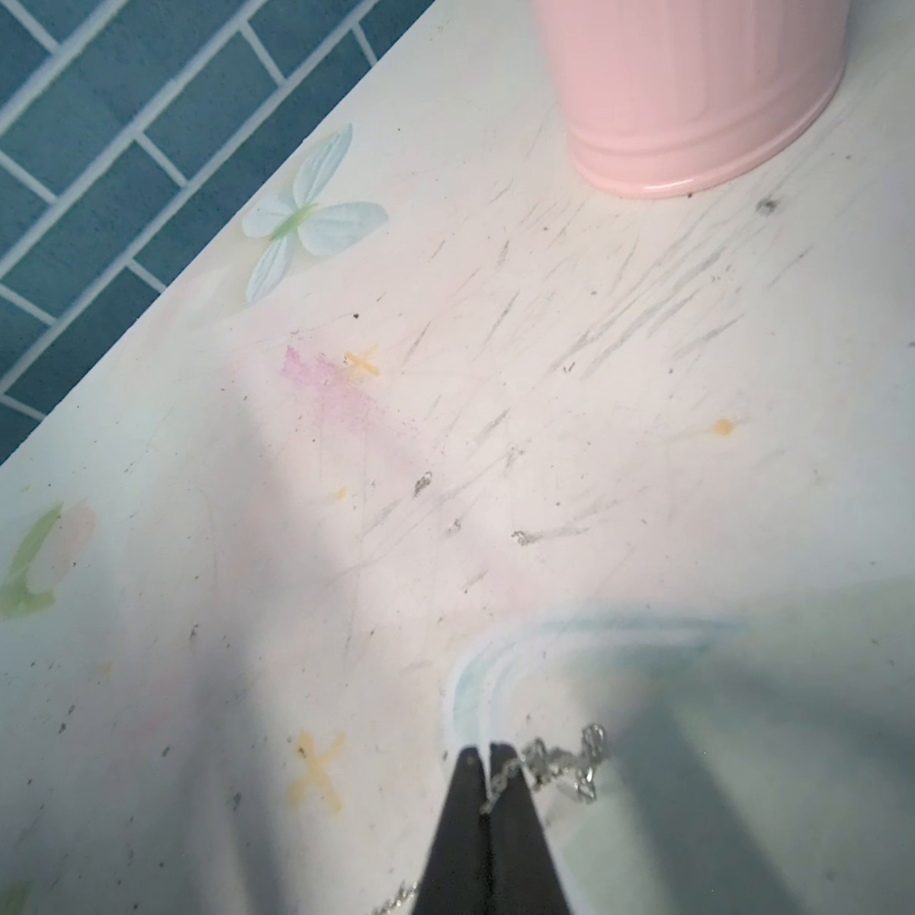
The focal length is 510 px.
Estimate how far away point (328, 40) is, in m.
0.345
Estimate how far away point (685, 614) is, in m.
0.125
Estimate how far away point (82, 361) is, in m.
0.369
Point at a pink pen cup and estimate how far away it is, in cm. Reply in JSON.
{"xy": [689, 84], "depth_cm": 14.0}
